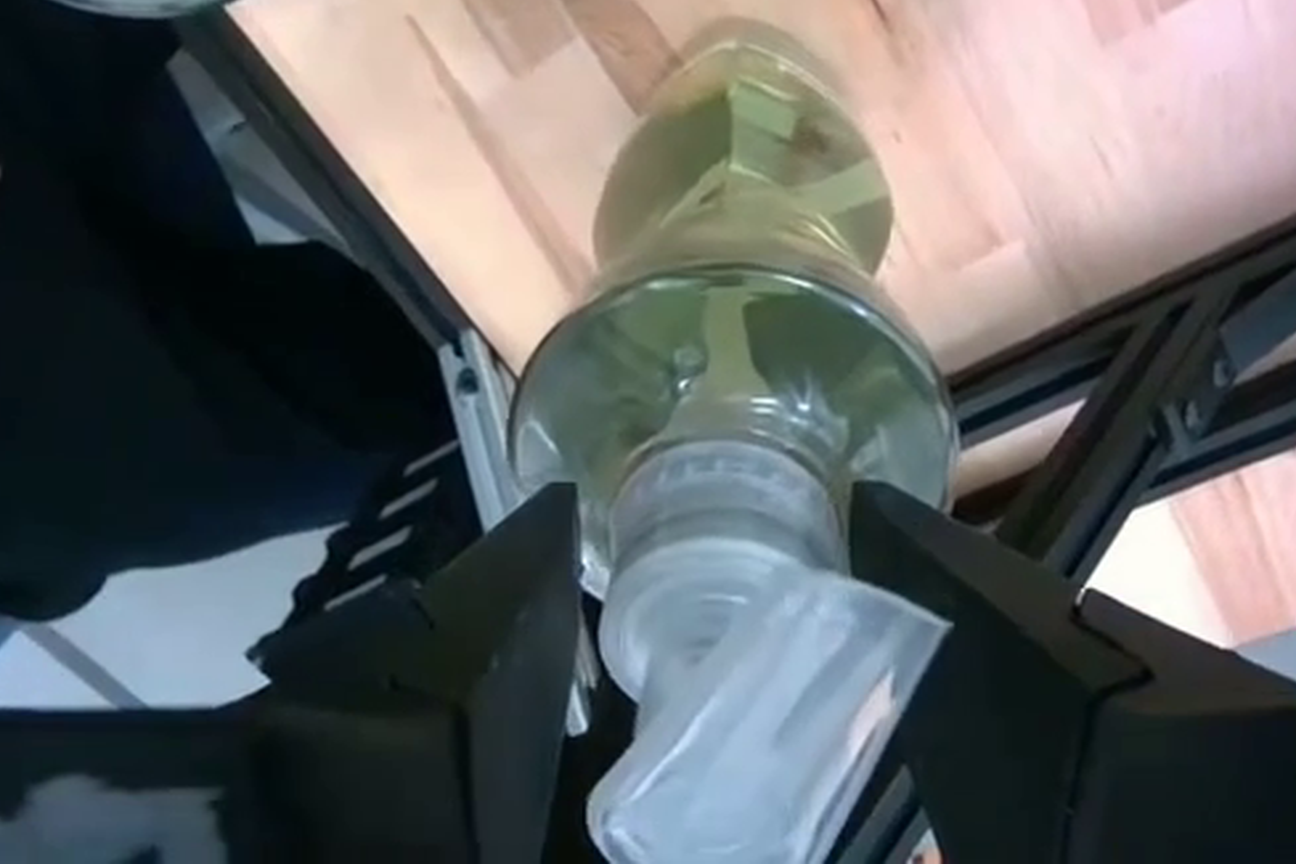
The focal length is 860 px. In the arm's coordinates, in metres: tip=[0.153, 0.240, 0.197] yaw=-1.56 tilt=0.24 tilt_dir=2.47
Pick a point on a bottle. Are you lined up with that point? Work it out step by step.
Bottle: pixel (730, 390)
Where the gripper would land: (741, 532)
Error right in the image ≈ -0.003 m
Error up in the image ≈ 0.008 m
Image right, in the arm's axes = (cos(yaw), sin(yaw)) = (cos(-1.56), sin(-1.56)) = (0.011, -1.000)
Image up, in the arm's axes = (-sin(yaw), cos(yaw)) = (1.000, 0.011)
Move = error right × image right + error up × image up = -0.003 × (0.011, -1.000) + 0.008 × (1.000, 0.011) = (0.008, 0.003) m
Target = tip + move = (0.153, 0.240) + (0.008, 0.003) = (0.161, 0.243) m
Length of the move = √(0.008² + 0.003²) = 0.009 m
Lined up (within 0.02 m)? 0.009 < 0.02, so yes
